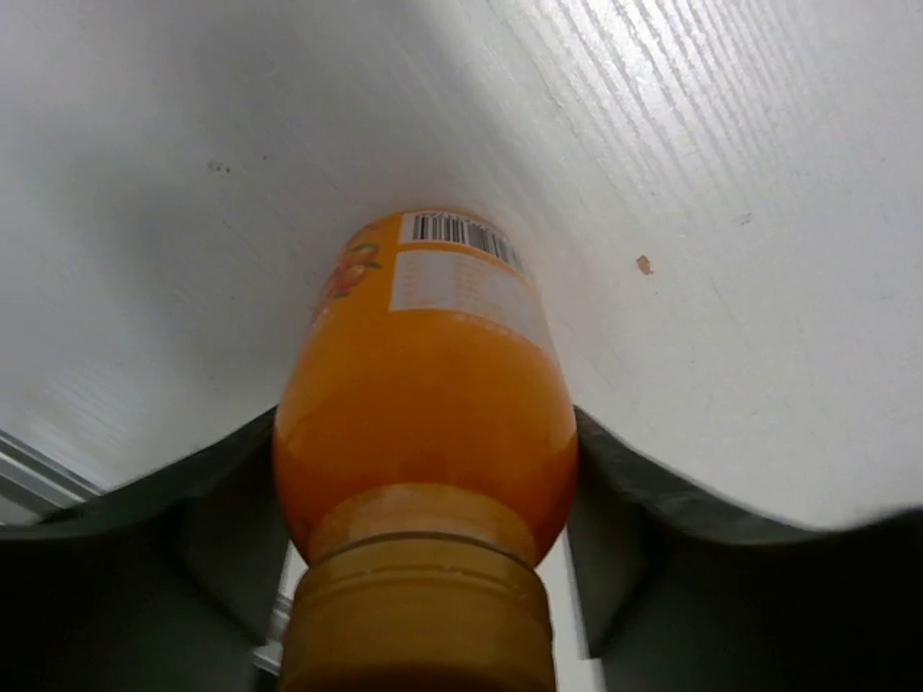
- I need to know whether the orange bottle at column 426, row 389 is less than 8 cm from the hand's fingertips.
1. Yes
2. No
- 1
